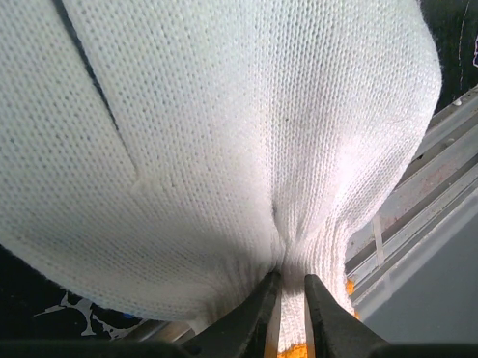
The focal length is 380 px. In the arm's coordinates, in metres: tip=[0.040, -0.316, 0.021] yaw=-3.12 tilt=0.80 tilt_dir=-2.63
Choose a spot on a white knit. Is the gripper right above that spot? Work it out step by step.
White knit: at (271, 119)
Spot straight below the gripper: (291, 281)
Error right in the image ≈ -0.009 m
Error up in the image ≈ 0.065 m
Image right, in the arm's axes = (cos(yaw), sin(yaw)) = (cos(-3.12), sin(-3.12)) = (-1.000, -0.022)
Image up, in the arm's axes = (-sin(yaw), cos(yaw)) = (0.022, -1.000)
Move = error right × image right + error up × image up = -0.009 × (-1.000, -0.022) + 0.065 × (0.022, -1.000) = (0.010, -0.065) m
Target = tip + move = (0.040, -0.316) + (0.010, -0.065) = (0.050, -0.381) m
Distance to move = √(0.010² + (-0.065)²) = 0.066 m
Lined up (within 0.02 m)? 0.066 ≥ 0.02, so no
